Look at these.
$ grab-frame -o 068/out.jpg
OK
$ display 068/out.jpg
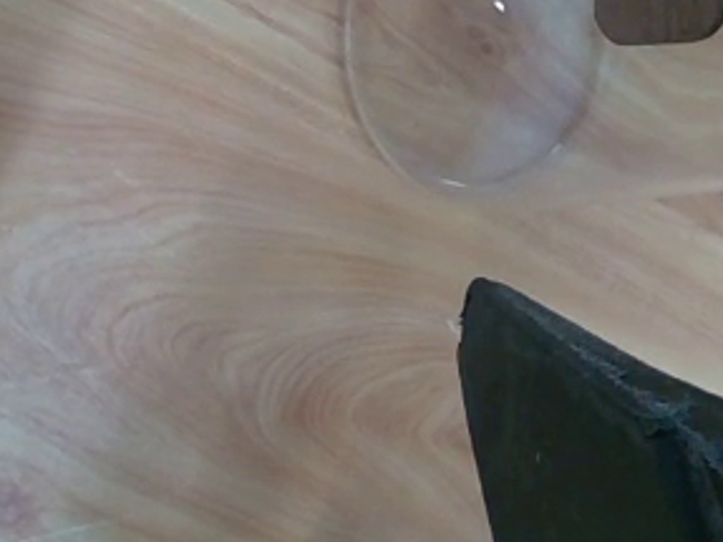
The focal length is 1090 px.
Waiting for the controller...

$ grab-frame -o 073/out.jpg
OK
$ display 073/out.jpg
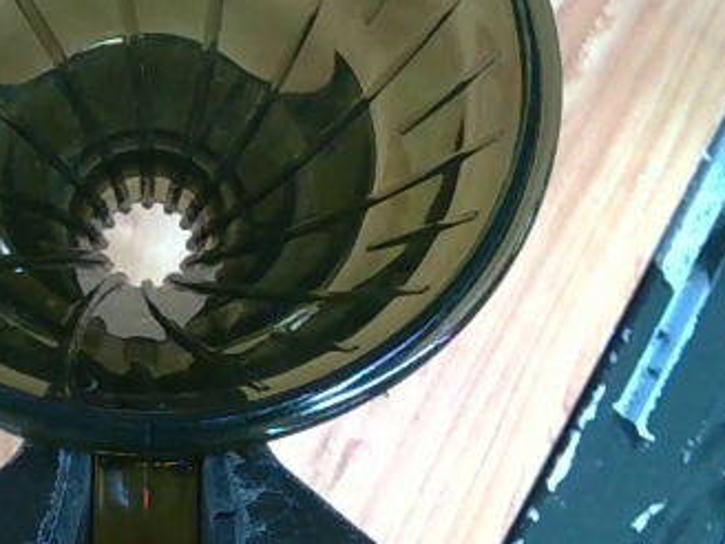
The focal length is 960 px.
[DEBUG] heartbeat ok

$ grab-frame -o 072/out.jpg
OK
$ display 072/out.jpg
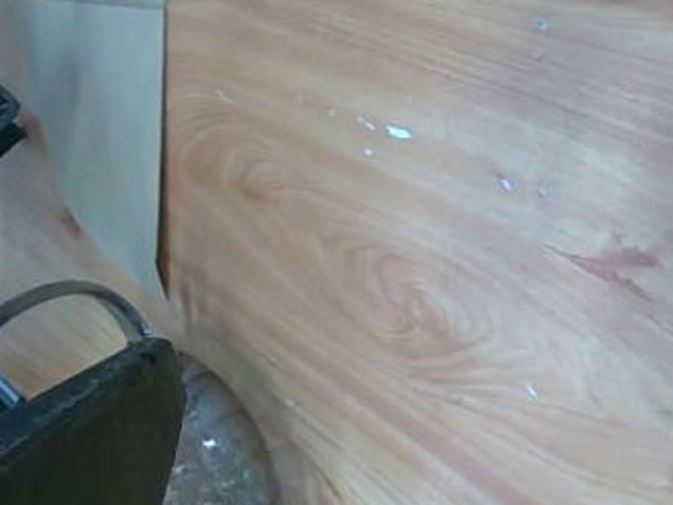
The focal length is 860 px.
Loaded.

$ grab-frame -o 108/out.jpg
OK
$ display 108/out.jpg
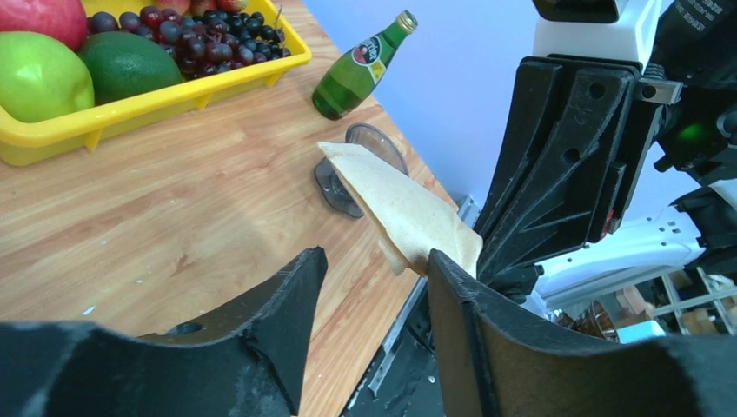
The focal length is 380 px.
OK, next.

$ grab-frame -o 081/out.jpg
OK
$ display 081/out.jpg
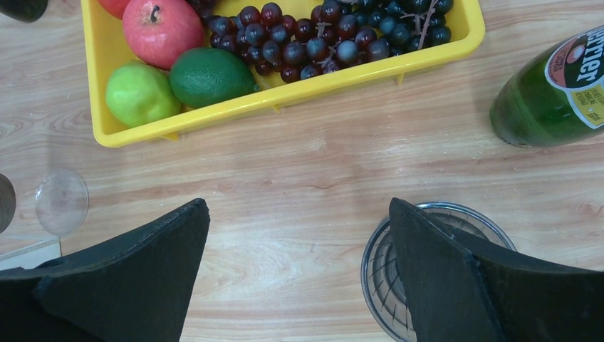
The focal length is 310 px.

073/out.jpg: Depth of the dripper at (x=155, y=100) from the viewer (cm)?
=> Around 17.5cm.
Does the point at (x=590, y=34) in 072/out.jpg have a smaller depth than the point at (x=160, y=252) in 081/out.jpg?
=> No.
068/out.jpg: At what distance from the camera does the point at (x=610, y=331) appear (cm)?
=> Around 33.4cm.
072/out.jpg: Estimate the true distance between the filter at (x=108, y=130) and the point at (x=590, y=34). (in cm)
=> Around 21.6cm.
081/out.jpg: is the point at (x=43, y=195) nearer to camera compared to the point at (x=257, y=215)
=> No.
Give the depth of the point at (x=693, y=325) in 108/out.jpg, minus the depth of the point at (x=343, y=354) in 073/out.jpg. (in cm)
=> 371.7cm.
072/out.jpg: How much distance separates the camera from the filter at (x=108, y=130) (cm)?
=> Around 34.9cm.
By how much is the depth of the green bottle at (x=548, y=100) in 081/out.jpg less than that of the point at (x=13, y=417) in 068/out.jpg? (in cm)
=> 5.0cm.
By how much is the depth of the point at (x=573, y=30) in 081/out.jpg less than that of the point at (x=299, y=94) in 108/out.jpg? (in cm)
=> 28.8cm.
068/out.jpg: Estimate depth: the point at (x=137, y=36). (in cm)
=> Around 24.2cm.
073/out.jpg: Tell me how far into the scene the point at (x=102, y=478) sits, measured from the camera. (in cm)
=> Around 10.9cm.
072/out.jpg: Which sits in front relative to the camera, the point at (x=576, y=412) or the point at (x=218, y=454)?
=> The point at (x=576, y=412).
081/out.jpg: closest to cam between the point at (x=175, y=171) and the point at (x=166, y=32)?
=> The point at (x=166, y=32).
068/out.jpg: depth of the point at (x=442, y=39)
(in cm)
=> Around 28.5cm.
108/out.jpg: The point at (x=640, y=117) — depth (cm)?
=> Around 18.9cm.
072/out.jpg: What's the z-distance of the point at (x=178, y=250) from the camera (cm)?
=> Around 33.0cm.
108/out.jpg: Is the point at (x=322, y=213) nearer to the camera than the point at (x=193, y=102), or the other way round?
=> The point at (x=193, y=102).
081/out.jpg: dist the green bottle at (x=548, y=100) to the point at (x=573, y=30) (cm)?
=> Around 14.7cm.
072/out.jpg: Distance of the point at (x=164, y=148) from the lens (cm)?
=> Around 32.4cm.
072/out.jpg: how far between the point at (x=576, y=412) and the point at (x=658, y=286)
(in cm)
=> Around 4.2cm.
